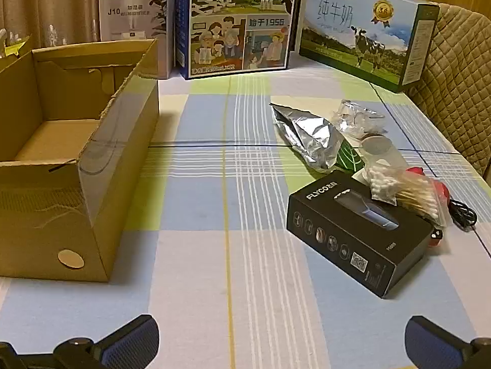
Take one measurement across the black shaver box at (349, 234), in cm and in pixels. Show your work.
Real span ≈ 7.5 cm
Endpoints: (331, 261), (374, 200)
Apparent span = sqrt((374 - 331)^2 + (261 - 200)^2) = 75 px
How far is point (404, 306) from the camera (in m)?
0.34
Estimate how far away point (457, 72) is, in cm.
89.6
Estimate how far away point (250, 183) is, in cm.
45.5
